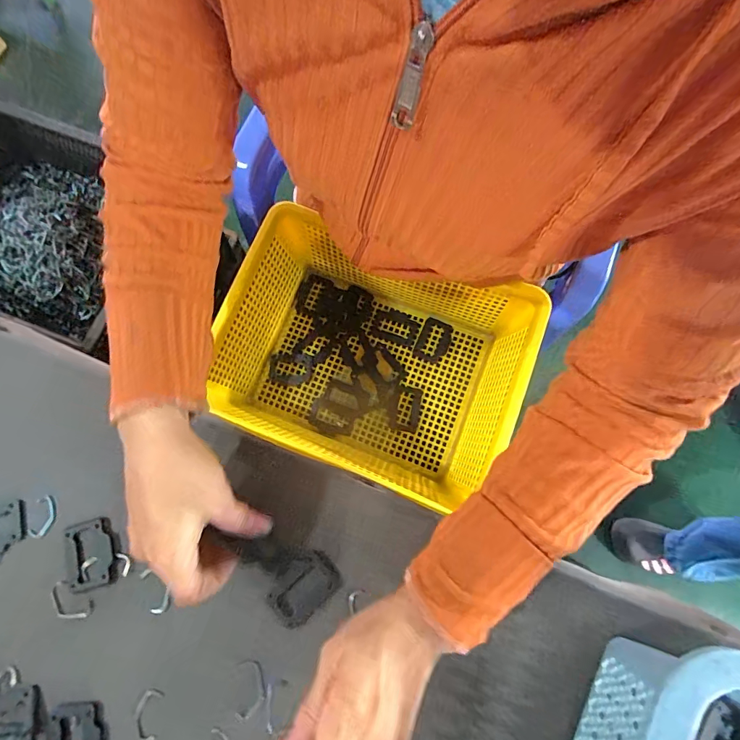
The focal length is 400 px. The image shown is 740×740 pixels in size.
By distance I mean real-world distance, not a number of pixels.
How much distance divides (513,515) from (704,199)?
19.6 cm

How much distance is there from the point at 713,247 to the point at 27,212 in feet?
2.218

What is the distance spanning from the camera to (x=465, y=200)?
222 millimetres

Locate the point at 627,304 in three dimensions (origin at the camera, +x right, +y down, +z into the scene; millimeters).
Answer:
(149, -38, 233)

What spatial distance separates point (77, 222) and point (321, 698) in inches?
23.09

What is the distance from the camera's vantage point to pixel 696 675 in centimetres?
20.5

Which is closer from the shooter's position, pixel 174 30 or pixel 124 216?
pixel 174 30

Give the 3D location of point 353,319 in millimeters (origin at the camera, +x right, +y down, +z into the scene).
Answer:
(-20, -63, 503)

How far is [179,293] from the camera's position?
0.922 feet

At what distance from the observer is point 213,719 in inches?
11.78

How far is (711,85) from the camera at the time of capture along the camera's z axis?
14.0 centimetres

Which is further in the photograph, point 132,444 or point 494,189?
point 132,444

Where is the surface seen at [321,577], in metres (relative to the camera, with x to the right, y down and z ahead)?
(-0.038, 0.165, 0.321)

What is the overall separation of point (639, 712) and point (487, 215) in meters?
0.307

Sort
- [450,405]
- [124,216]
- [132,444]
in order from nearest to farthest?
[132,444] < [124,216] < [450,405]

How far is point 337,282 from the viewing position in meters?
0.512

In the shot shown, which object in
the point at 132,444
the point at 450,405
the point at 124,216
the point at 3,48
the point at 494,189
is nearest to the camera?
the point at 494,189

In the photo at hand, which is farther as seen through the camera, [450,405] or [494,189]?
[450,405]

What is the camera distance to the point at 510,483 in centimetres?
27.5

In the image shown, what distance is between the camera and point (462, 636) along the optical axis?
252 millimetres

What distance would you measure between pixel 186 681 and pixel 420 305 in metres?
0.416

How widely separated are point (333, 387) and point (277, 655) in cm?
26.7

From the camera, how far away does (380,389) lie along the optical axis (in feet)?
1.587
